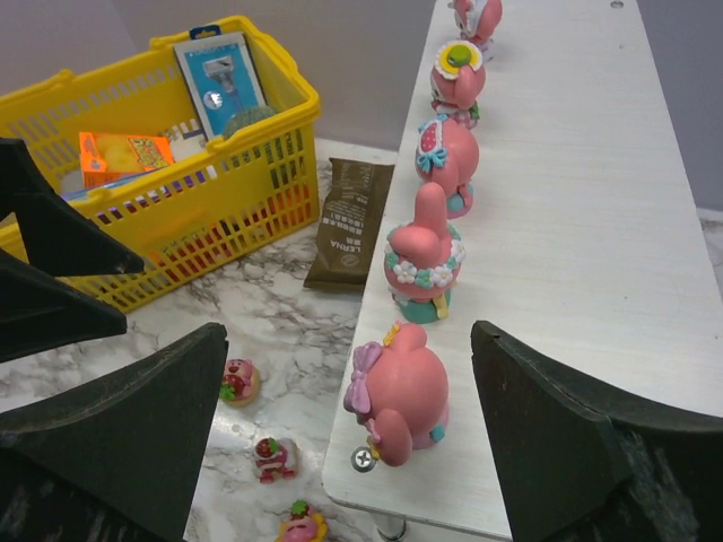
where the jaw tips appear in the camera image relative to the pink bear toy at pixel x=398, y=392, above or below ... Above
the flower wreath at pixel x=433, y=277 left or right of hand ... Right
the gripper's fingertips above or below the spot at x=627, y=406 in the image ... Above
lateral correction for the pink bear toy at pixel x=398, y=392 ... 0.019 meters to the right
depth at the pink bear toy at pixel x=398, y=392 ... 0.174 meters
